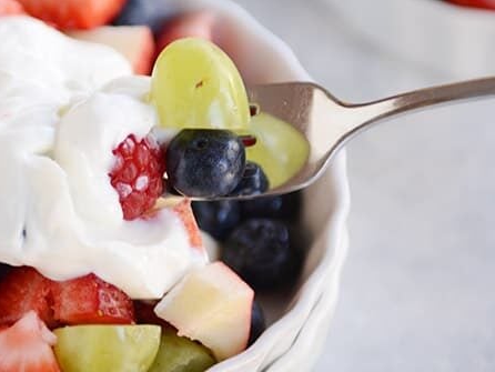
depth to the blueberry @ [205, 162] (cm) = 38.4
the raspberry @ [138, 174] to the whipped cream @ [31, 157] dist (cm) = 2.1
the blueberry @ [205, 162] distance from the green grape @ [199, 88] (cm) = 1.5
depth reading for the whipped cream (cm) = 38.6
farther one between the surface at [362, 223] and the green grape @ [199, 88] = surface at [362, 223]
